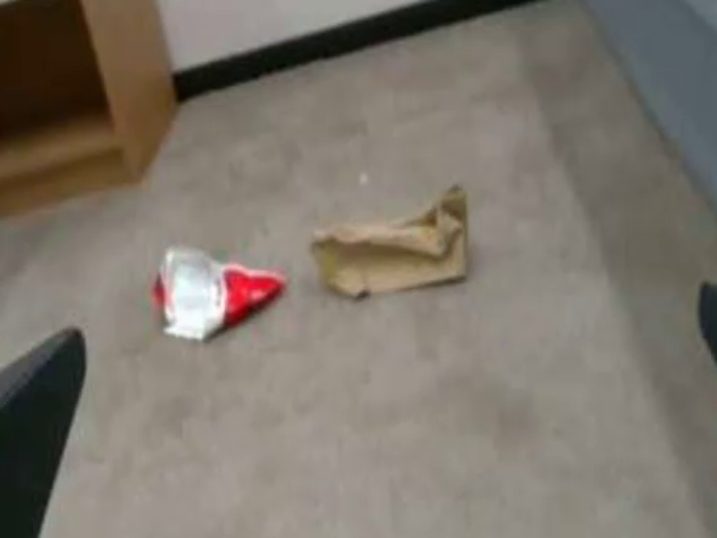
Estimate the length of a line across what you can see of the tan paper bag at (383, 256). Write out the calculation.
Physical size ≈ 17.2 cm
Opposite edges: (321, 277), (468, 229)
Size in the image = √((468 − 321)² + (277 − 229)²) = 155 px
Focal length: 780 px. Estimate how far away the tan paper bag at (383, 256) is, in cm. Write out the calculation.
Depth = focal length × physical size ÷ size in the image = 780 × 17.2 ÷ 155 = 86.6 cm
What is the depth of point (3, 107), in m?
1.545
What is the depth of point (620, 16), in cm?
111.3
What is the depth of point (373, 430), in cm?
71.3
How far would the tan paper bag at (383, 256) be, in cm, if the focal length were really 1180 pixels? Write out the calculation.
Depth = focal length × physical size ÷ size in the image = 1180 × 17.2 ÷ 155 = 130.9 cm
